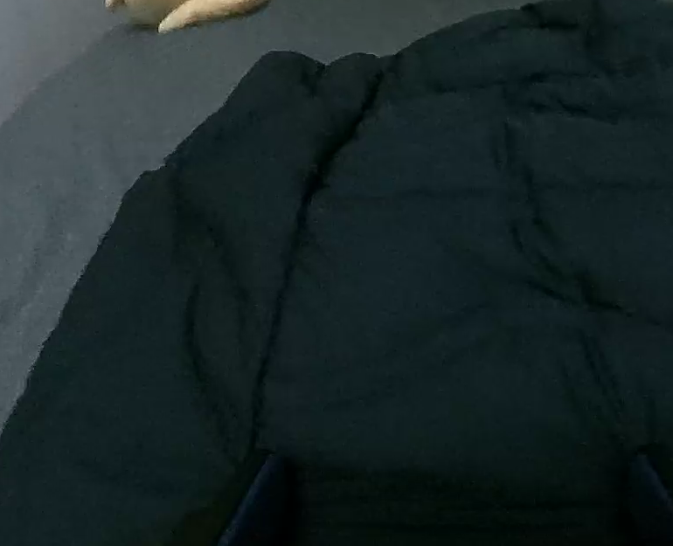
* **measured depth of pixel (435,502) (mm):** 115
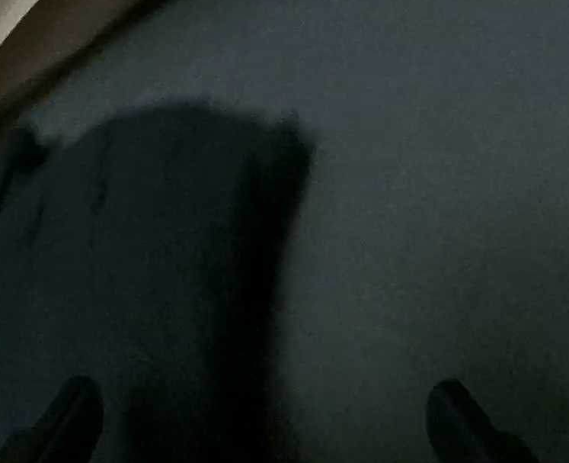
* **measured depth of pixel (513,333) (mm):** 131
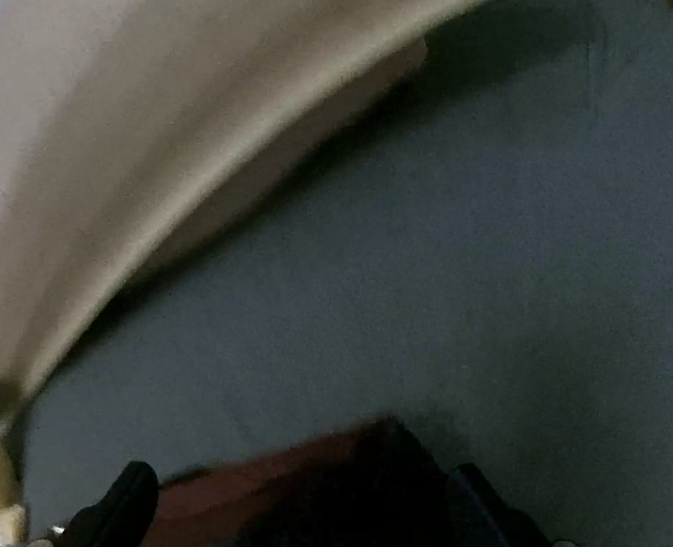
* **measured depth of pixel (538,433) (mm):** 171
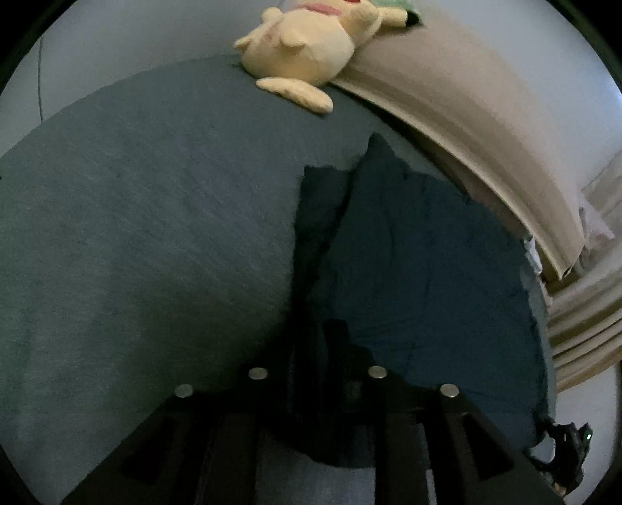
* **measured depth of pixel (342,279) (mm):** 160
